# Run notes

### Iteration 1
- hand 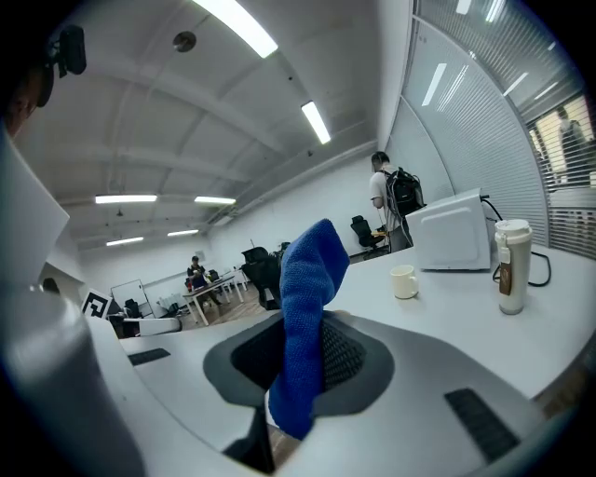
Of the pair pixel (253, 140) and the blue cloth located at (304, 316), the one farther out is pixel (253, 140).
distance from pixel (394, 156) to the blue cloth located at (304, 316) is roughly 3.55 metres
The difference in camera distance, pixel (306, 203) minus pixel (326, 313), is 4.00 metres.

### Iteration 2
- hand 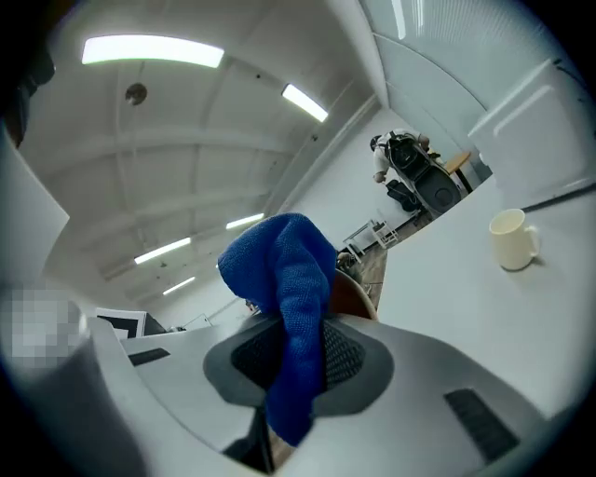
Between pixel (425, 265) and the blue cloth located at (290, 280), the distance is 0.52 metres.
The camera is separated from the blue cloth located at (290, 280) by 0.09 metres.
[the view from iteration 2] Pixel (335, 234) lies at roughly 4.03 metres from the camera.
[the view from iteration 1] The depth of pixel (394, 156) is 2.43 metres.

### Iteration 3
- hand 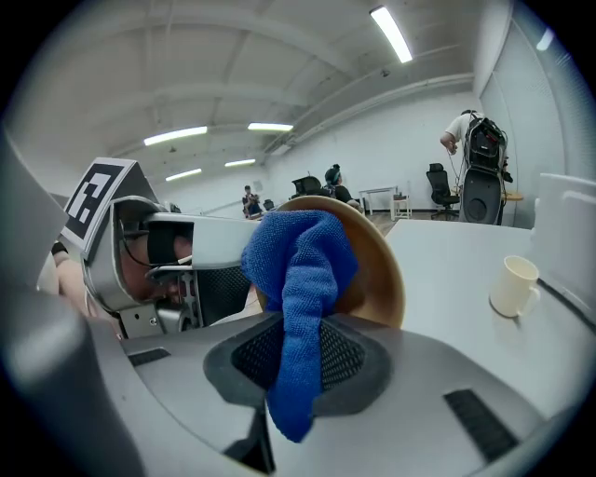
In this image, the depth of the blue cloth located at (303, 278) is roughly 0.09 metres.
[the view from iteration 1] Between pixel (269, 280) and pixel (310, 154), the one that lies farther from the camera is pixel (310, 154).
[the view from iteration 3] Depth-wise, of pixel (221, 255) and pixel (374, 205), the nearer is pixel (221, 255).
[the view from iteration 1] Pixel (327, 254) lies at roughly 0.11 metres from the camera.
